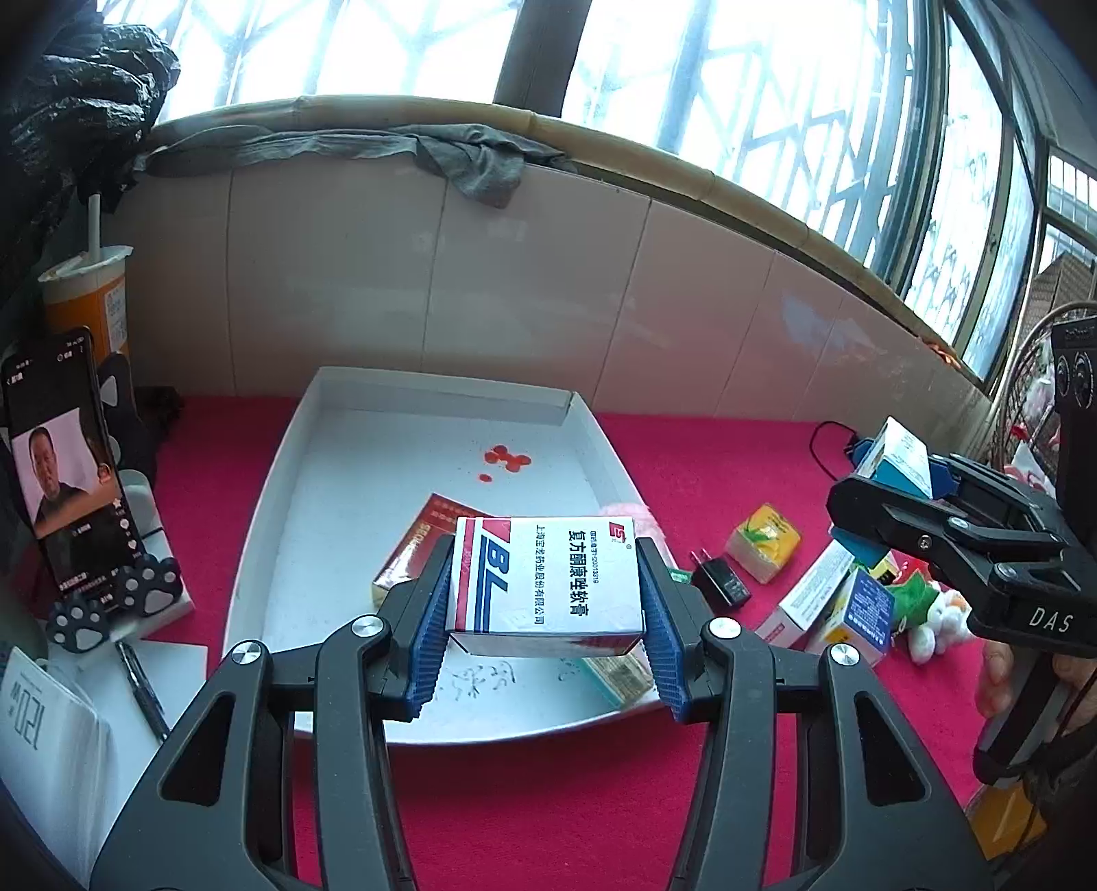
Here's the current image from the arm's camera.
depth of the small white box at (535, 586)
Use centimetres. Approx. 9.9 cm
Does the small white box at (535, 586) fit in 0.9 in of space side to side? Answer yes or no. No
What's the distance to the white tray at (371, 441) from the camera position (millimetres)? Approx. 341 mm
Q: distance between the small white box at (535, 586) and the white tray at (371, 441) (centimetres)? Approx. 28.5 cm
